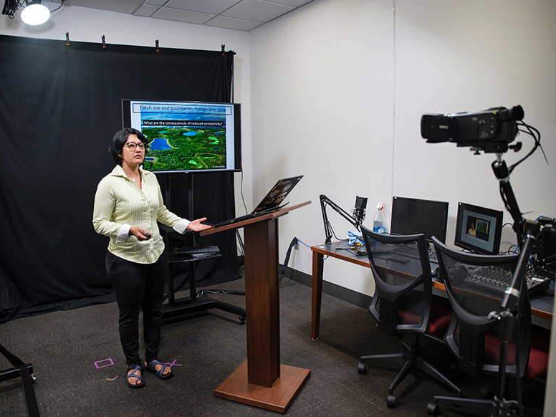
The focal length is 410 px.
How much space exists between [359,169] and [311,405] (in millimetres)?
2033

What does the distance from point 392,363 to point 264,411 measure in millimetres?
991

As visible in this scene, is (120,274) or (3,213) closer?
(120,274)

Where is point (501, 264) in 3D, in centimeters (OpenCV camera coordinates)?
(101, 25, 186)

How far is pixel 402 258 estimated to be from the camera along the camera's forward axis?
8.37 ft

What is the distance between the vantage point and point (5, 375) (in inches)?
99.1

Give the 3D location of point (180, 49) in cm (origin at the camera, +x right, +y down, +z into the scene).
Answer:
(-105, -172, 439)

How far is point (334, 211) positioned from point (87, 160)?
2.50 meters

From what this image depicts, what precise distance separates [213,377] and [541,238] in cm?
215

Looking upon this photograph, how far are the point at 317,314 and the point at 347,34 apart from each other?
7.95ft

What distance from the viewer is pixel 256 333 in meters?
2.35

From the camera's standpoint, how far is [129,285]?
241 centimetres

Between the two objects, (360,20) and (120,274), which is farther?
(360,20)

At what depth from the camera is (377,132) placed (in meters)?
3.41

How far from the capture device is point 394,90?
325 cm

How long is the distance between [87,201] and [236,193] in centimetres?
168

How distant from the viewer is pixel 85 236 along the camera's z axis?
4050mm

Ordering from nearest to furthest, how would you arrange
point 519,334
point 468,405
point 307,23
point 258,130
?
point 519,334, point 468,405, point 307,23, point 258,130

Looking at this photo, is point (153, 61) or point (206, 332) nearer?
point (206, 332)

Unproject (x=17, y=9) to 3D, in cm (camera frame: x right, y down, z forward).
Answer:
(-234, -178, 361)

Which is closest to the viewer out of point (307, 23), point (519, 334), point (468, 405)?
point (519, 334)

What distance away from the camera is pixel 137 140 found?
2552 millimetres

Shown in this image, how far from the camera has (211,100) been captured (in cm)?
460
